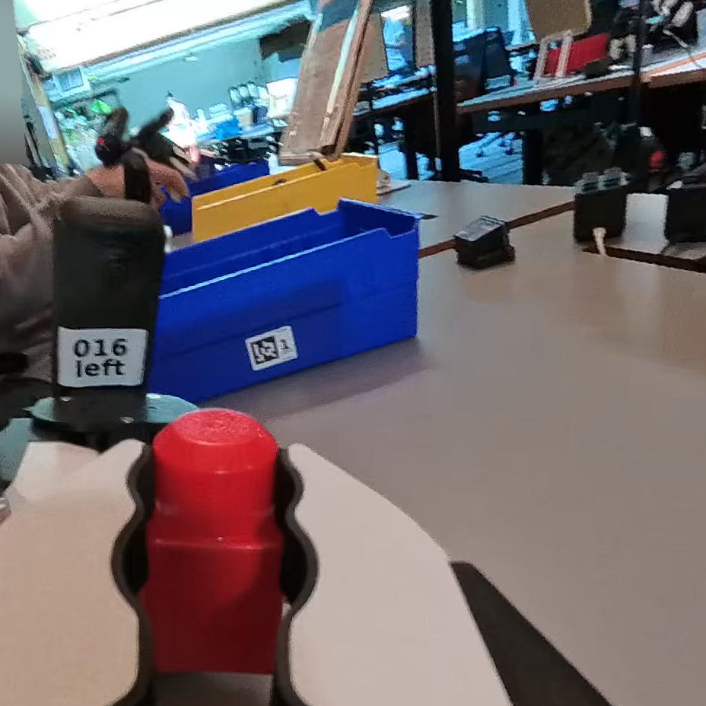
The red toy brick at pixel (214,561) or the blue bin at pixel (285,292), farther from camera?
=> Between the red toy brick at pixel (214,561) and the blue bin at pixel (285,292), the object deeper in the scene is the blue bin.
Which is nearer in depth, point (107,612) or point (697,10)?
=> Between point (107,612) and point (697,10), the one more in the foreground is point (107,612).
which is deeper point (7,286) or point (586,686)
=> Comparing point (586,686) and point (7,286), the more distant object is point (7,286).
From where this photo was taken, how far away is point (71,451)? Measure in inches.
=> The distance between the camera and point (71,451) comes out to 8.0 inches.
Looking at this photo, what's the depth of point (136,418)? Measure in inches.
=> Point (136,418) lies at roughly 9.5 inches from the camera.
